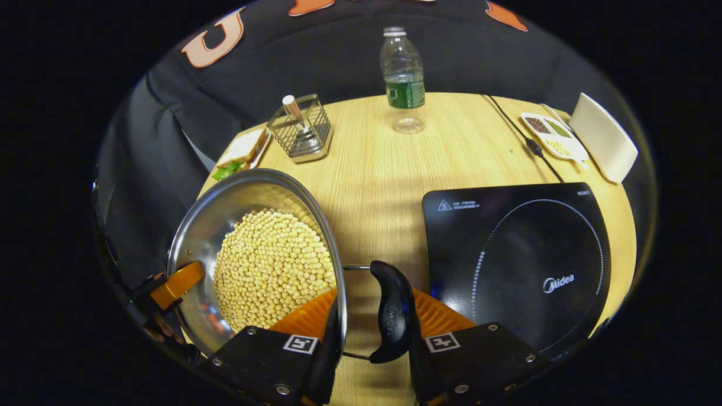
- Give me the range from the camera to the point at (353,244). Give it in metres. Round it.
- 0.21 metres
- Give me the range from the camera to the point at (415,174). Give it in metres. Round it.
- 0.25 metres
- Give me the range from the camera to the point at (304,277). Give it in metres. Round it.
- 0.16 metres
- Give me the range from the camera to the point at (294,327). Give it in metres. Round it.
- 0.07 metres
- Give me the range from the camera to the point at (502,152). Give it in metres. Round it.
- 0.22 metres
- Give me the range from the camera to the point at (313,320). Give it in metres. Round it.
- 0.08 metres
